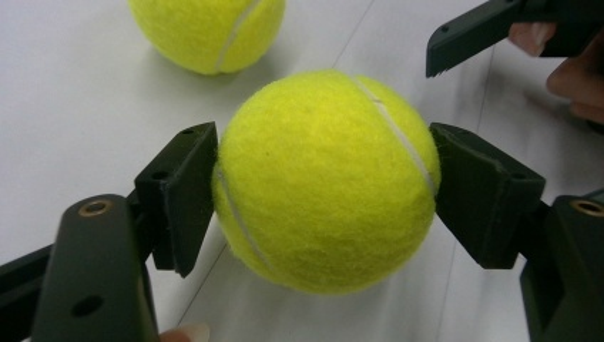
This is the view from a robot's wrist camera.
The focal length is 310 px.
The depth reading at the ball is 73 mm.
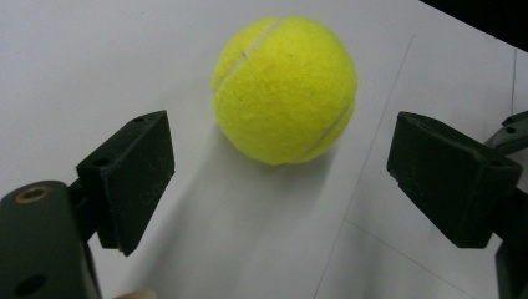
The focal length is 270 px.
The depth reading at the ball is 98 mm.
